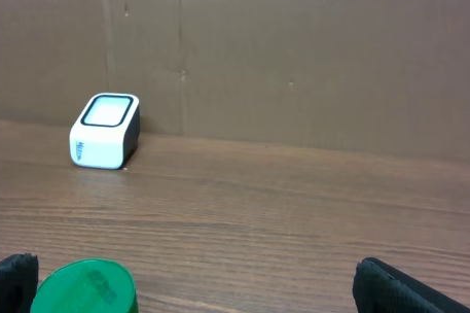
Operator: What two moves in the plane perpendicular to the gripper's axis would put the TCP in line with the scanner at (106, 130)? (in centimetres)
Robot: left by 14.2 centimetres, down by 11.3 centimetres
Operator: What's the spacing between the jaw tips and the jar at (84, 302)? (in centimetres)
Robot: approx. 14.4 centimetres
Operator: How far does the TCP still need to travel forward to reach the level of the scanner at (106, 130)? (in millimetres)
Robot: approx. 409 millimetres
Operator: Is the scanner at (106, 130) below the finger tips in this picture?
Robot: no
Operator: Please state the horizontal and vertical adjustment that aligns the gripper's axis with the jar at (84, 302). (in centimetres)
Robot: left by 7.0 centimetres, down by 10.0 centimetres
